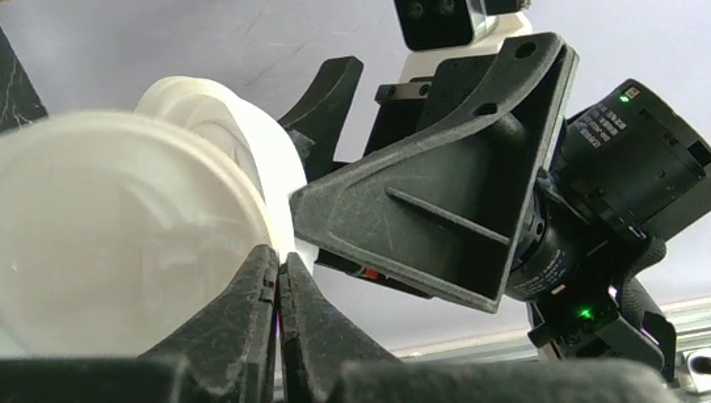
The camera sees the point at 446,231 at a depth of 193mm.
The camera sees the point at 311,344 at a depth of 83mm.
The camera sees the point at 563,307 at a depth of 309mm.
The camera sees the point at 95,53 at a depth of 478mm.
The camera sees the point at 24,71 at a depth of 442mm.
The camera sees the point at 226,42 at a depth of 495mm.
